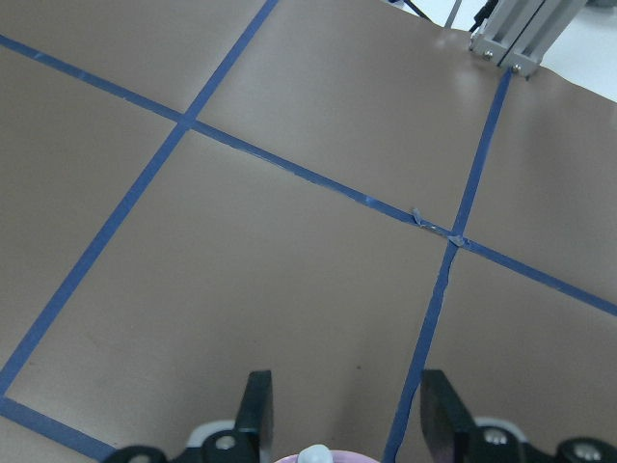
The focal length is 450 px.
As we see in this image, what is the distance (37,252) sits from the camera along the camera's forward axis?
313mm

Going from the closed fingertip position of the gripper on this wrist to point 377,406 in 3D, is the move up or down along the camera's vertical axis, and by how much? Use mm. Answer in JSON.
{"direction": "down", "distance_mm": 61}

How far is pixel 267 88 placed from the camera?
406 millimetres

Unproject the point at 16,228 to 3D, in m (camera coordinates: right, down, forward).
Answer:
(-0.209, -0.004, 0.317)

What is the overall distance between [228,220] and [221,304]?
0.067 metres

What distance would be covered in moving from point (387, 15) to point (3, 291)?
428 millimetres

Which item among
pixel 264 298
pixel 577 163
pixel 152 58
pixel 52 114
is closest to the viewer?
pixel 264 298

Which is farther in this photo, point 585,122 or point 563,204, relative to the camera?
point 585,122

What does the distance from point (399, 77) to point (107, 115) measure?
268 millimetres

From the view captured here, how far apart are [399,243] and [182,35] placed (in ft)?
0.908

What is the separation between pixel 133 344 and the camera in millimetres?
298

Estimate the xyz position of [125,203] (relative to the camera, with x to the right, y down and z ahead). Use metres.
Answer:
(-0.140, -0.023, 0.338)

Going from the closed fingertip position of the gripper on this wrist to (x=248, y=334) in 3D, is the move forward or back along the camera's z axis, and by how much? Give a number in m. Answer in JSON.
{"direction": "forward", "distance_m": 0.152}

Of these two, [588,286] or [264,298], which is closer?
[264,298]

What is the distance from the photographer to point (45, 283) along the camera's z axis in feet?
1.001

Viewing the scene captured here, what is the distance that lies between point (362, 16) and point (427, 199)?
21.6 cm

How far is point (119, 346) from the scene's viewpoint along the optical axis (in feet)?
0.972

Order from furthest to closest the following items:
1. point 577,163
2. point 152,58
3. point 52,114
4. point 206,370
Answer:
point 577,163 → point 152,58 → point 52,114 → point 206,370

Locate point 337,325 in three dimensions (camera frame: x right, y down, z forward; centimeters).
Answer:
(2.0, 6.7, 32.5)

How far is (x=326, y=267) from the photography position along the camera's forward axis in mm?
343

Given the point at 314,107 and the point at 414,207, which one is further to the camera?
the point at 314,107

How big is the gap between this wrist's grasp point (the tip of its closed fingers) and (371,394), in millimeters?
161

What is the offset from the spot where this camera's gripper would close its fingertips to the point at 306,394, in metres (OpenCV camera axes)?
(-0.016, 0.051, 0.142)

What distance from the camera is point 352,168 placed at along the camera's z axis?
38.4 cm

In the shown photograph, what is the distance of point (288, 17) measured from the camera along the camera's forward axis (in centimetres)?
44.6

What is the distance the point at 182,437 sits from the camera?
28.0cm

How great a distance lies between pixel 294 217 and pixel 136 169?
0.130 metres
